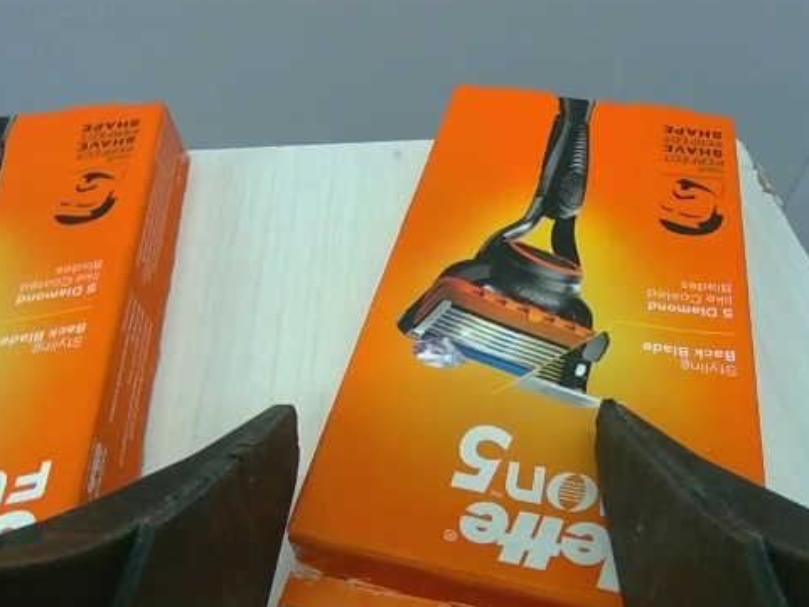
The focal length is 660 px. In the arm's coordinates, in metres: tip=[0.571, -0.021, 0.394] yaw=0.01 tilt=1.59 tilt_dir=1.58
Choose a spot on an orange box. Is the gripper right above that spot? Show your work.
Orange box: pixel (44, 213)
Spot straight below the gripper: (446, 431)
Offset right in the image ~ -0.124 m
Offset up in the image ~ 0.077 m
Image right, in the arm's axes = (cos(yaw), sin(yaw)) = (cos(0.01), sin(0.01)) = (1.000, 0.010)
Image up, in the arm's axes = (-sin(yaw), cos(yaw)) = (-0.010, 1.000)
Move = offset right * image right + offset up * image up = -0.124 * (1.000, 0.010) + 0.077 * (-0.010, 1.000) = (-0.125, 0.076) m
Goal = tip + move = (0.571, -0.021) + (-0.125, 0.076) = (0.446, 0.055) m
Distance to move = sqrt((-0.125)**2 + 0.076**2) = 0.146 m
Lined up (within 0.02 m)? 0.146 >= 0.02, so no
